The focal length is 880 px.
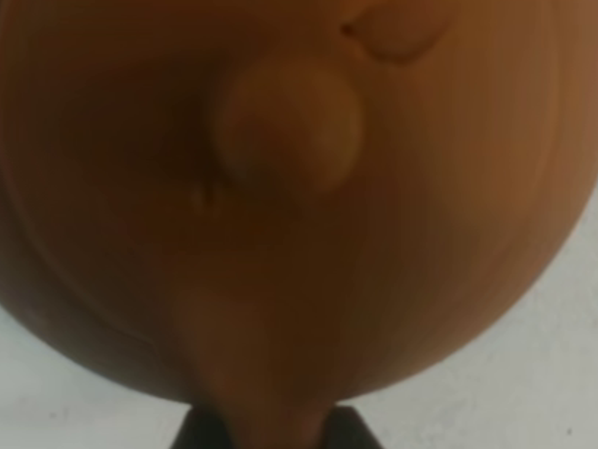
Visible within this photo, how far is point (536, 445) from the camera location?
9.16 inches

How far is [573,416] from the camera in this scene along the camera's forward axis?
231 millimetres

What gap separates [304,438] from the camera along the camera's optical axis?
10.8 cm

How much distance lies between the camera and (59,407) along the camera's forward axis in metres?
0.209

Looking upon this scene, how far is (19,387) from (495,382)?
0.380 feet

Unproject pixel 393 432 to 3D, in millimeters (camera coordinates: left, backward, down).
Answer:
(-24, -225, 52)

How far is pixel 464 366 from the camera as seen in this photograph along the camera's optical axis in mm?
222

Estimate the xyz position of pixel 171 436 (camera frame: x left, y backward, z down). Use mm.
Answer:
(31, -215, 52)

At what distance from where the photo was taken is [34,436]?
8.28 inches

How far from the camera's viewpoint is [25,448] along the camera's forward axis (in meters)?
0.211

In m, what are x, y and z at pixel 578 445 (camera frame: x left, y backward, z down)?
(-0.072, -0.234, 0.057)

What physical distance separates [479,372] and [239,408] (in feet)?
0.417

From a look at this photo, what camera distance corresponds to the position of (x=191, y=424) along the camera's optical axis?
113 millimetres

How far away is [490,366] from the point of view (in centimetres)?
22.3
